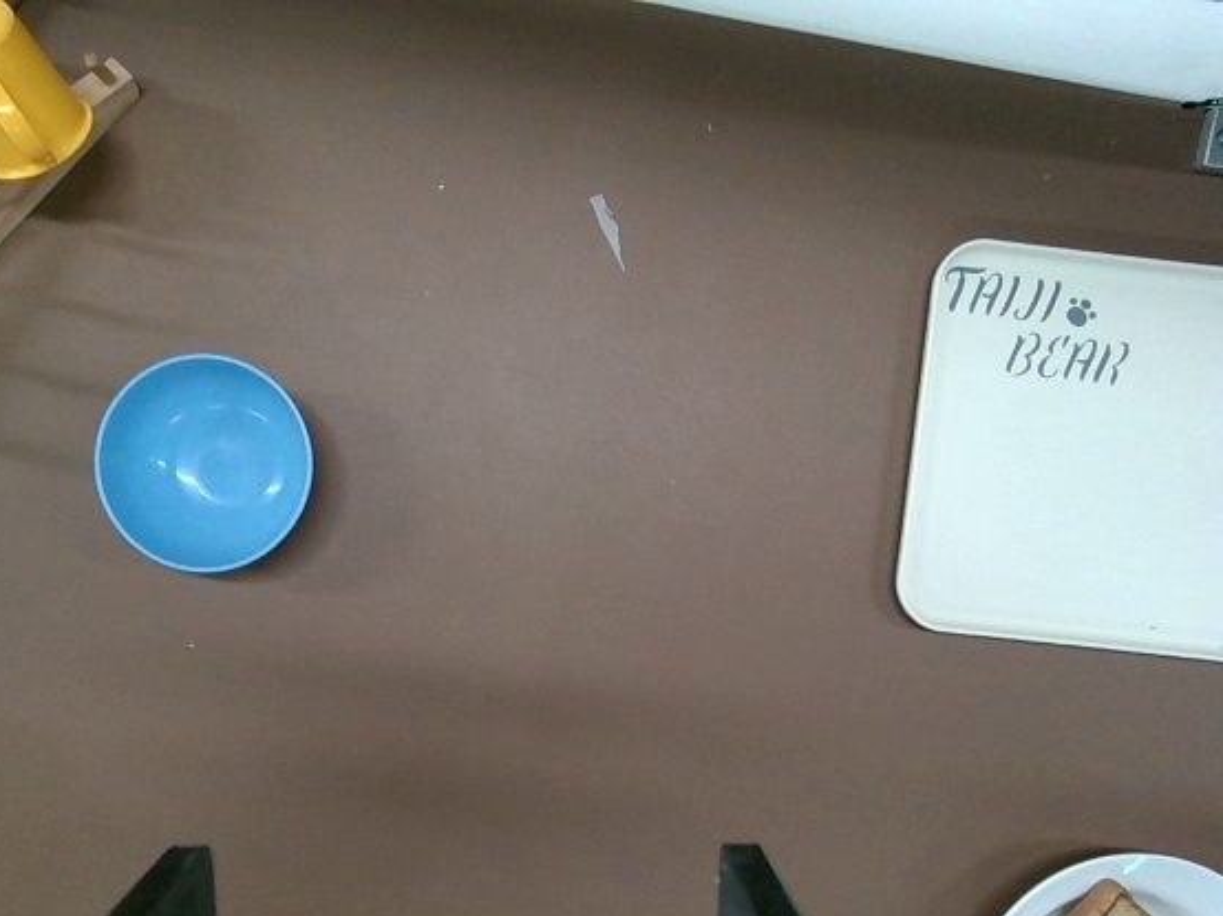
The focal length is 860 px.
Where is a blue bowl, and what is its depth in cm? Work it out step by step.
Pixel: (204, 462)
Endpoints: (204, 354), (204, 572)
Size in the image = 572 - 354 = 218 px
Real size ~ 13.5 cm
Distance = focal length * real size / size in the image = 860 * 13.5 / 218 = 53.3 cm
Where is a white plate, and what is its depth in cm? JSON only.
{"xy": [1182, 892], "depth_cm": 56.1}
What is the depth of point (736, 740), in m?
0.58
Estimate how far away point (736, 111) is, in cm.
57.2
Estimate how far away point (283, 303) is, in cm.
57.1
